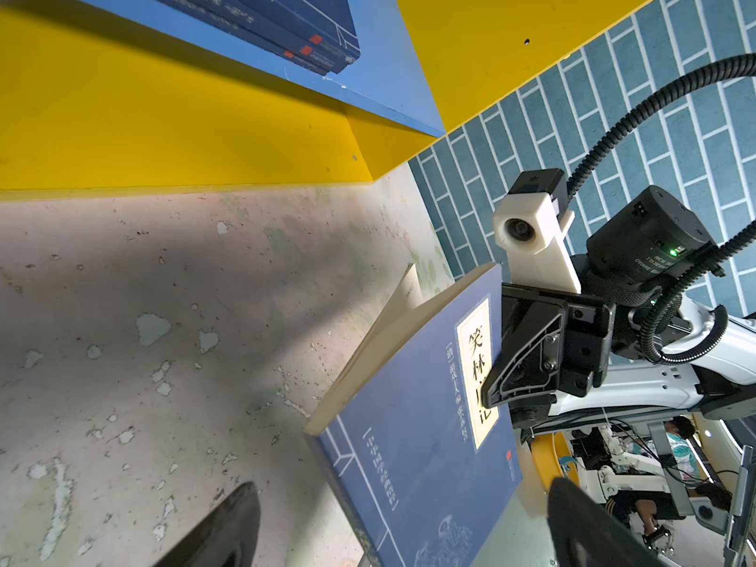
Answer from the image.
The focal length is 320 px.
| distance from fingertips to the book at pixel column 416, row 459 | 2 inches. |
